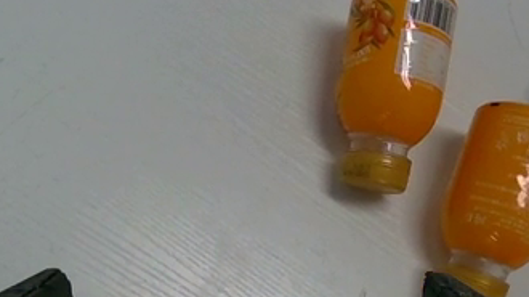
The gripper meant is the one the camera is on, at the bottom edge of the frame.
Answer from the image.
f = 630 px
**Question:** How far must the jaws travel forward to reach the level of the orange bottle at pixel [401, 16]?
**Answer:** About 8.9 inches.

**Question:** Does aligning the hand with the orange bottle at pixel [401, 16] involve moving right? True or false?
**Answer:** True.

